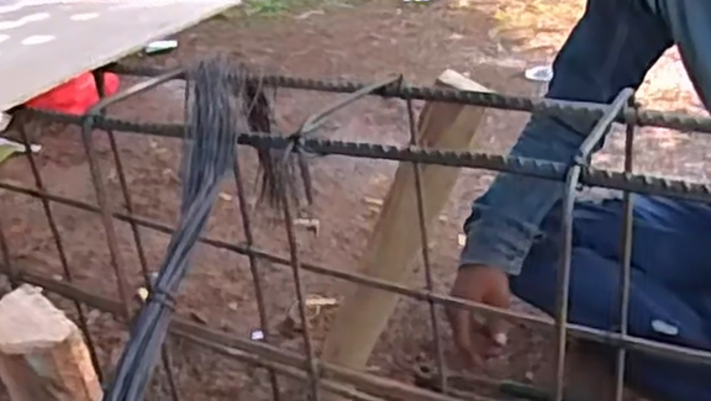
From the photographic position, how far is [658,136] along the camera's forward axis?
1.695 m

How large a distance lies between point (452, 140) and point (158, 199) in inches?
39.02

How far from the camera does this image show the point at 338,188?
169.3cm

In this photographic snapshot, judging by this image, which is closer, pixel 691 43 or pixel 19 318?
pixel 19 318

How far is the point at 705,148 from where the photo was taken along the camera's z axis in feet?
5.512

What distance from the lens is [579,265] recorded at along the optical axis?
1.042 m

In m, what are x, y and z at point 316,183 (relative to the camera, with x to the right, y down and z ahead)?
(-0.079, -0.036, 1.666)

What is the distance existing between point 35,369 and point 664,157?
1401 millimetres

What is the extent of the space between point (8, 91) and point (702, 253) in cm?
79.3

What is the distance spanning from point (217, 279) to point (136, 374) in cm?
98.4

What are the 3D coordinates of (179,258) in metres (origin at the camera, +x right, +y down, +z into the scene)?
(-0.096, 0.031, 0.450)

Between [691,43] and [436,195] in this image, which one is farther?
[691,43]

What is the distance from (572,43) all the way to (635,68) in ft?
0.283

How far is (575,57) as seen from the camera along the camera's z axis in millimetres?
1079

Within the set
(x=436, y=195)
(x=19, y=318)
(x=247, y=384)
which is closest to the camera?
(x=19, y=318)

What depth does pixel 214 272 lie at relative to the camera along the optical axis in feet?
4.574

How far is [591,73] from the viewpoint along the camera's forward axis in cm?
106.1

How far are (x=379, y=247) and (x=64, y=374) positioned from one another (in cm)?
46.7

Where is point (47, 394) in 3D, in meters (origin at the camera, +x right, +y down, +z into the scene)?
(-0.187, 0.117, 0.504)

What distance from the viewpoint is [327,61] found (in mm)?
2528

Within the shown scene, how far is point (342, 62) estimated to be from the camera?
2.527 metres

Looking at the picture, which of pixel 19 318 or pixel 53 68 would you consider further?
pixel 53 68

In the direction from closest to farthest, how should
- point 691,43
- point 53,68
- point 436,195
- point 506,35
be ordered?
1. point 53,68
2. point 436,195
3. point 691,43
4. point 506,35
